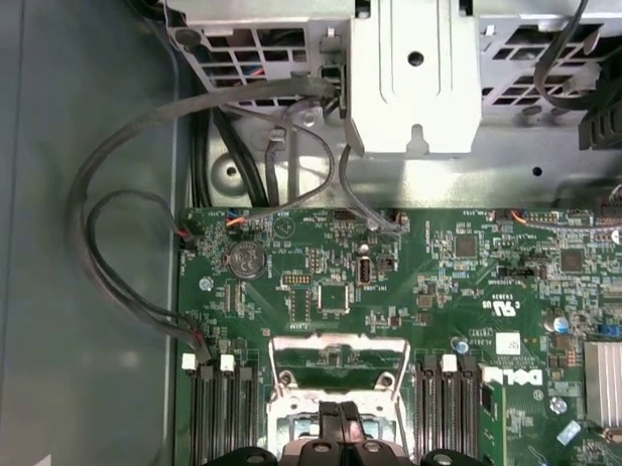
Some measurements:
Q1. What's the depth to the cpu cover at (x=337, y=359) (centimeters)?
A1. 22 centimeters

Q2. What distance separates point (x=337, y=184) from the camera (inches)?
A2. 10 inches

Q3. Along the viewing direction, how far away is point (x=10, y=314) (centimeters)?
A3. 11 centimeters

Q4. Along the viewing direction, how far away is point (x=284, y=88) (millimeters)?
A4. 149 millimeters

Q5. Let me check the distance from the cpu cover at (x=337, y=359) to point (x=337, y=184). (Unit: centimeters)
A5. 10 centimeters

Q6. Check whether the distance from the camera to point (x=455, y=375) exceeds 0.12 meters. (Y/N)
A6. Y

